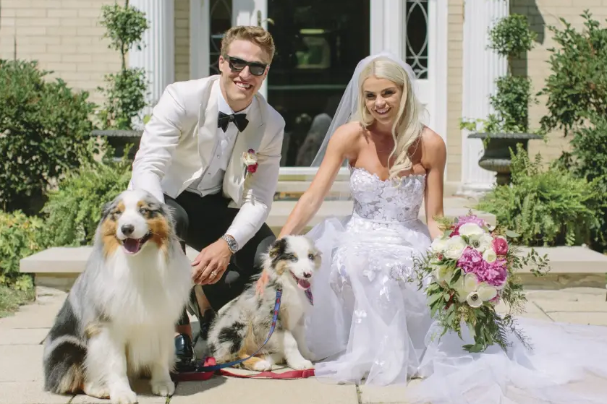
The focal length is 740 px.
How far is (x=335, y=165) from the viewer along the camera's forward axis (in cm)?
450

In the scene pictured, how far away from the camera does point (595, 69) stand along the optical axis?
23.4 feet

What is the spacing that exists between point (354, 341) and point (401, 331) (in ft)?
0.85

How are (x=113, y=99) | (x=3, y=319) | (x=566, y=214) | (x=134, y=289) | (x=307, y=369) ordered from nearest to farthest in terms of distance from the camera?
(x=134, y=289), (x=307, y=369), (x=3, y=319), (x=566, y=214), (x=113, y=99)

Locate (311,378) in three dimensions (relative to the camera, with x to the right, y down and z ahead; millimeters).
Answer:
(42, 944, 3935)

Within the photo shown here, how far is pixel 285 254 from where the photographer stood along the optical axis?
388cm

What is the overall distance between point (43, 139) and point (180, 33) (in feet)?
6.73

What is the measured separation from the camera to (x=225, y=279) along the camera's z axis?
4560 millimetres

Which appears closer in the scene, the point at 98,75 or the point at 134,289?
the point at 134,289

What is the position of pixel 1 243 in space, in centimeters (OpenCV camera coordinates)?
(-254, 35, 617)

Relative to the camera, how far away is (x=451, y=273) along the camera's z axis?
3.66 metres

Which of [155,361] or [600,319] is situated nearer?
[155,361]

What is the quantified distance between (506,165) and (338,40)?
2.56 meters

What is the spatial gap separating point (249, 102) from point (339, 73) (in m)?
4.47

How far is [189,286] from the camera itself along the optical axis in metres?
3.58

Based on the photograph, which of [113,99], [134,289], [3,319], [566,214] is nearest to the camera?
[134,289]

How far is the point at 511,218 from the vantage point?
651cm

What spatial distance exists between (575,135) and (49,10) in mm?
5892

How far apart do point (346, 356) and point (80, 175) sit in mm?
3713

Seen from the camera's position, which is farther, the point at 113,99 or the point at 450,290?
the point at 113,99

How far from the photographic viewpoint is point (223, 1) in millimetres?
8504

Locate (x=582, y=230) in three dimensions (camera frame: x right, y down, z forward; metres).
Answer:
(2.56, 0.26, 6.75)

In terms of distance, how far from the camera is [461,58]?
835 centimetres
